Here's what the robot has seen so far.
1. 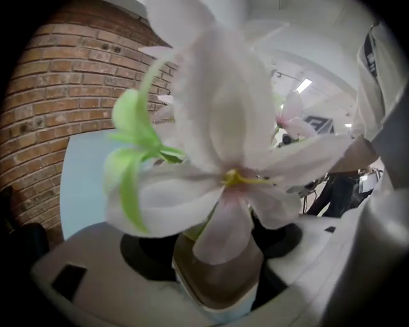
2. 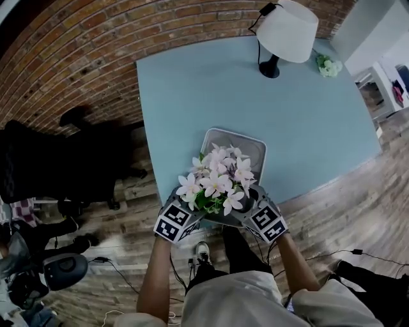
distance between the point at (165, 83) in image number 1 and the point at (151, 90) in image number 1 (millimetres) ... 124
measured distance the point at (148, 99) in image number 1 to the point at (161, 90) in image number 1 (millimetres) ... 117
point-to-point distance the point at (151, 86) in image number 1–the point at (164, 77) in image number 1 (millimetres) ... 123
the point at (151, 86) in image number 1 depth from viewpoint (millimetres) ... 480
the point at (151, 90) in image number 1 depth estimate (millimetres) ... 497
